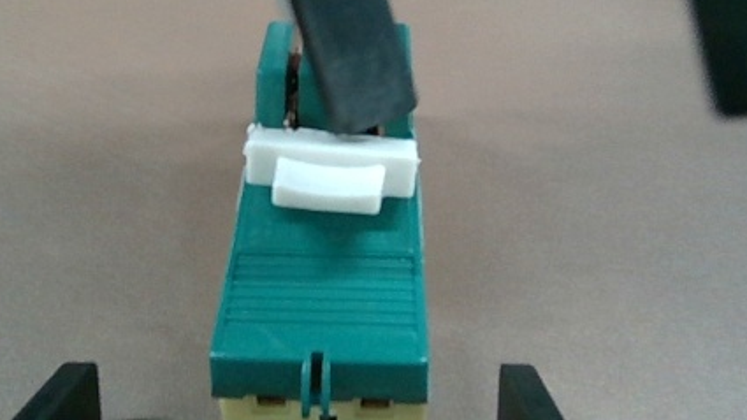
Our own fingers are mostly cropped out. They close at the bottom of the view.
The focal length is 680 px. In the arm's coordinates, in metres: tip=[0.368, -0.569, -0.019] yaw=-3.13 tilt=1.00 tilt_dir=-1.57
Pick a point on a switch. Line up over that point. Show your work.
Switch: at (324, 282)
Going straight down, the gripper lands at: (300, 405)
Offset right in the picture ≈ 0.006 m
Offset up in the picture ≈ 0.006 m
Picture right, in the arm's axes = (cos(yaw), sin(yaw)) = (cos(-3.13), sin(-3.13)) = (-1.000, -0.012)
Picture up, in the arm's axes = (-sin(yaw), cos(yaw)) = (0.012, -1.000)
Move = offset right × picture right + offset up × picture up = 0.006 × (-1.000, -0.012) + 0.006 × (0.012, -1.000) = (-0.006, -0.006) m
Target = tip + move = (0.368, -0.569) + (-0.006, -0.006) = (0.362, -0.575) m
Length of the move = √((-0.006)² + (-0.006)²) = 0.008 m
Lined up before moving (within 0.02 m)? 0.008 < 0.02, so yes
